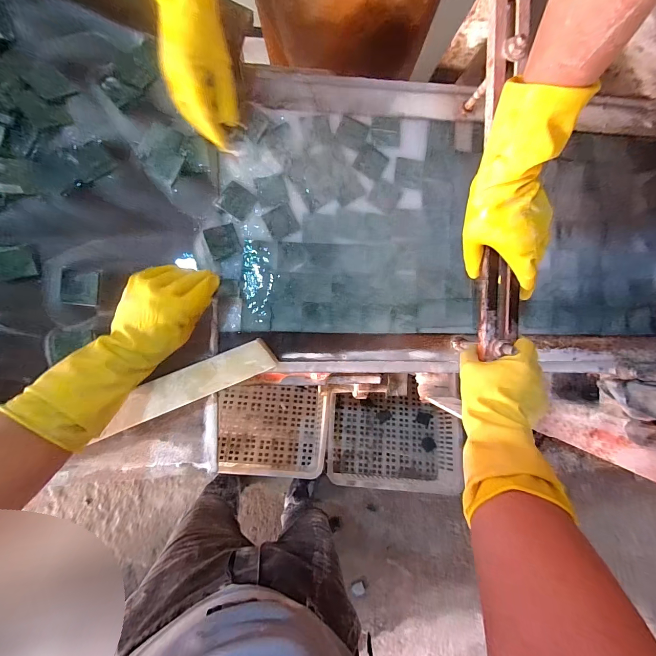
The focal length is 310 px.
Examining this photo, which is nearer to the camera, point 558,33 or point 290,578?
point 558,33

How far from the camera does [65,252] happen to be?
1.433 ft

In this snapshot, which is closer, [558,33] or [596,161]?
[558,33]

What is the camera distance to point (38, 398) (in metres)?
0.33

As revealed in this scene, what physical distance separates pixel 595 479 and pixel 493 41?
65.59 inches

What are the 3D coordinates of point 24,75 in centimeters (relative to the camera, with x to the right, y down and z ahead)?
(-38.8, -32.3, 39.3)

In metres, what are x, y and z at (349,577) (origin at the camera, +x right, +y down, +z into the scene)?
(0.079, 0.926, 1.140)

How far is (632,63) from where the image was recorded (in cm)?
56.9

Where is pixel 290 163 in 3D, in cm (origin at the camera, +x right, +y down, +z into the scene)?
(-5.9, -25.9, 48.4)

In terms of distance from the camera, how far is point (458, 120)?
49.7cm

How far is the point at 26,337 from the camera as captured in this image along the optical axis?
0.43 metres

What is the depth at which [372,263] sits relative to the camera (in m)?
0.50

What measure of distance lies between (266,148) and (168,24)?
168mm

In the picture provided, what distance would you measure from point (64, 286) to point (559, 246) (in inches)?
30.50

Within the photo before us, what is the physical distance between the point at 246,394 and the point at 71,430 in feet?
2.35

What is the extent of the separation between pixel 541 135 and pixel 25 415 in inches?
23.00

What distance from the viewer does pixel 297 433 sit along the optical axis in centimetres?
101.5

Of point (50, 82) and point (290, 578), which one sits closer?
point (50, 82)

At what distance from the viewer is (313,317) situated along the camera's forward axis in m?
0.50

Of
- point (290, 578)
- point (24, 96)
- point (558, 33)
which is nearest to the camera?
point (558, 33)

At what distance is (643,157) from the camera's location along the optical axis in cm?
50.6

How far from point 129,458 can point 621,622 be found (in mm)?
553

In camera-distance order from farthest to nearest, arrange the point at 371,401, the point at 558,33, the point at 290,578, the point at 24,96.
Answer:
the point at 371,401
the point at 290,578
the point at 24,96
the point at 558,33
